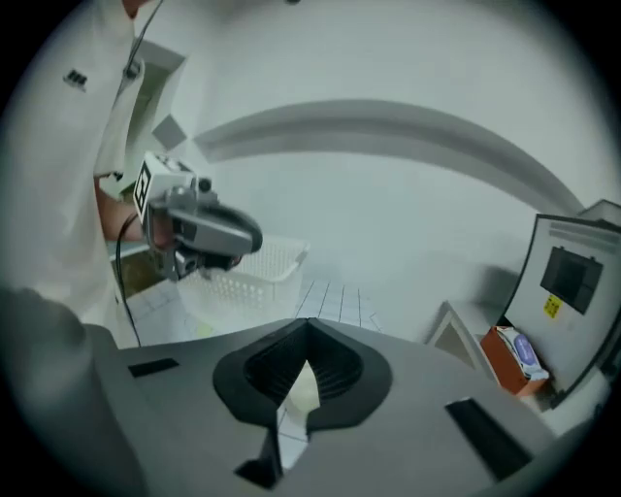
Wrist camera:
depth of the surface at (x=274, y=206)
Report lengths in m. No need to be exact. It's roughly 0.77m from the lens.
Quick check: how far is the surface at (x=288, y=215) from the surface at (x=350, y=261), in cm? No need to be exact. They're about 39cm apart.
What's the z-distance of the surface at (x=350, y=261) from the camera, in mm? 690mm, roughly.
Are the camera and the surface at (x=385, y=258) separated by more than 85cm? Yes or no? no
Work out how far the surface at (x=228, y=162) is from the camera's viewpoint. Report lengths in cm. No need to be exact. Estimated at 80cm.
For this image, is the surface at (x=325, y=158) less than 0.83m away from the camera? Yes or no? yes
